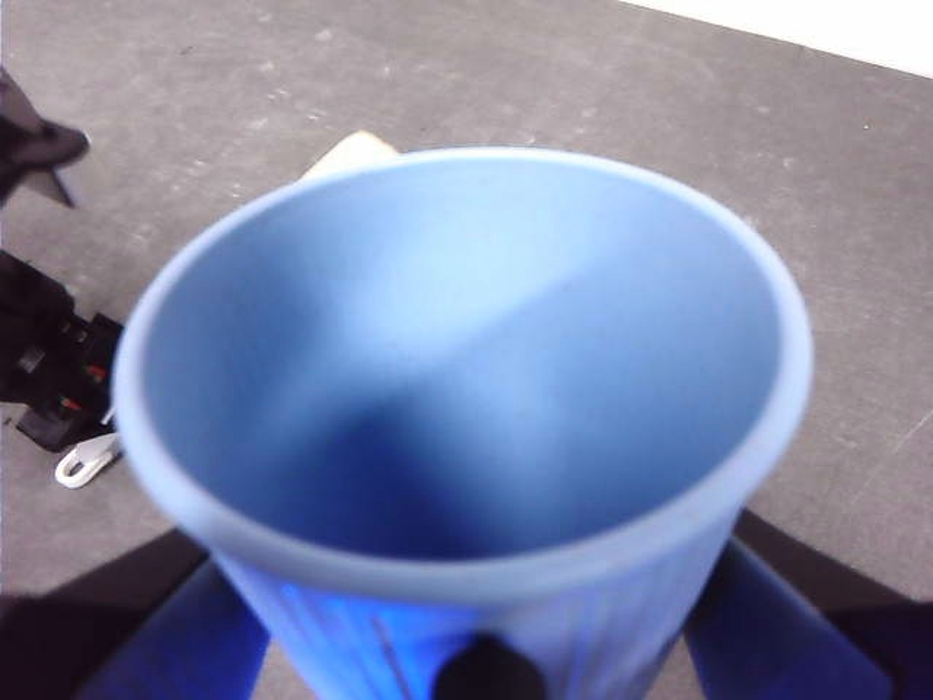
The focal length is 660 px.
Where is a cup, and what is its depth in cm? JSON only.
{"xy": [464, 401], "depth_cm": 12.4}
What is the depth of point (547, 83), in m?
0.574
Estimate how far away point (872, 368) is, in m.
0.407
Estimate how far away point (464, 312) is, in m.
0.117
